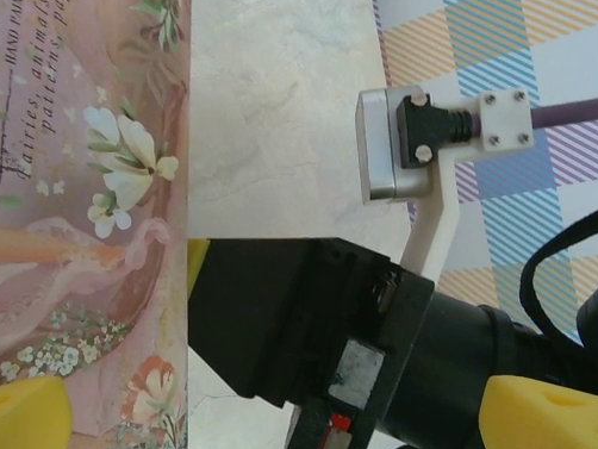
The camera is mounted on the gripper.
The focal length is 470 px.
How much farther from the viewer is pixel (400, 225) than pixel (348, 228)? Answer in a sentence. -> The front-to-back separation from pixel (348, 228) back to pixel (400, 225) is 4.9 inches.
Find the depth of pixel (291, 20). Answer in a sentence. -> Pixel (291, 20) lies at roughly 16.2 inches from the camera.
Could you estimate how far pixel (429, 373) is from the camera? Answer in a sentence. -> The camera is separated from pixel (429, 373) by 6.0 inches.
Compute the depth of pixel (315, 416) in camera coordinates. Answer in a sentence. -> Pixel (315, 416) lies at roughly 5.2 inches from the camera.
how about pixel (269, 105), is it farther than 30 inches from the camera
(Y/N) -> N
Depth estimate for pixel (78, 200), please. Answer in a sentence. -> The depth of pixel (78, 200) is 4.3 inches.
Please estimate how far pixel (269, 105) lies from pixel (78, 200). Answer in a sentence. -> As the crow flies, pixel (269, 105) to pixel (78, 200) is 10.5 inches.
